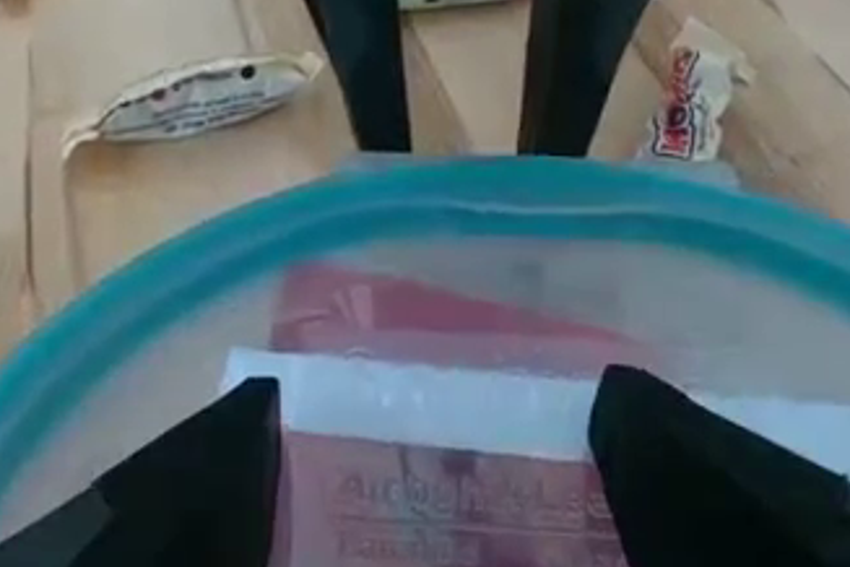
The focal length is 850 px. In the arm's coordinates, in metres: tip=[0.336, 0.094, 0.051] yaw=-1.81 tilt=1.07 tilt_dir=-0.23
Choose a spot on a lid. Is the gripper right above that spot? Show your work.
Lid: pixel (437, 287)
Where the gripper would land: (443, 469)
Error right in the image ≈ 0.000 m
Error up in the image ≈ 0.025 m
Image right, in the arm's axes = (cos(yaw), sin(yaw)) = (cos(-1.81), sin(-1.81)) = (-0.237, -0.972)
Image up, in the arm's axes = (-sin(yaw), cos(yaw)) = (0.972, -0.237)
Move = error right × image right + error up × image up = 0.000 × (-0.237, -0.972) + 0.025 × (0.972, -0.237) = (0.024, -0.006) m
Goal = tip + move = (0.336, 0.094) + (0.024, -0.006) = (0.360, 0.088) m
Distance to move = √(0.024² + (-0.006)²) = 0.025 m
Lined up (within 0.02 m)? 0.025 ≥ 0.02, so no
